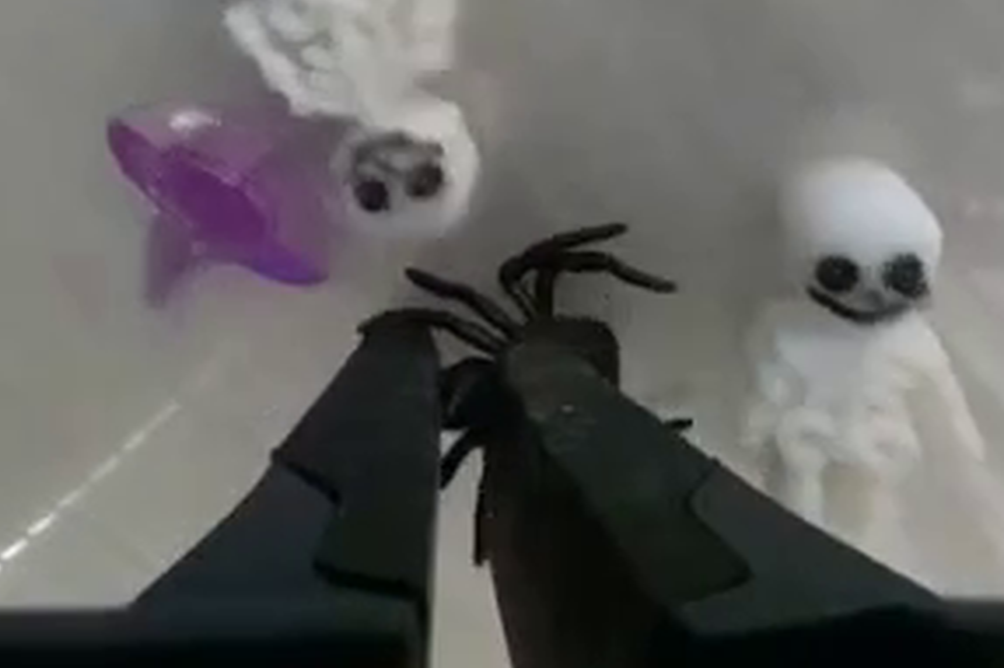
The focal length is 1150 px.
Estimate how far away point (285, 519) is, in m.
0.07
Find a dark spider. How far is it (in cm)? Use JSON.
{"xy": [491, 330], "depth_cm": 10.3}
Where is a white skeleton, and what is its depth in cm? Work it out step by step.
Location: (341, 33)
Endpoints: (237, 43), (454, 25)
Size in pixels = sqrt((454 - 237)^2 + (43 - 25)^2) = 218 px
Physical size: about 1.8 cm
Depth = focal length * physical size / size in pixels = 1150 * 1.8 / 218 = 9.5 cm
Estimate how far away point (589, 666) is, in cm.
7.3
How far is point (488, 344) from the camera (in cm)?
10.1
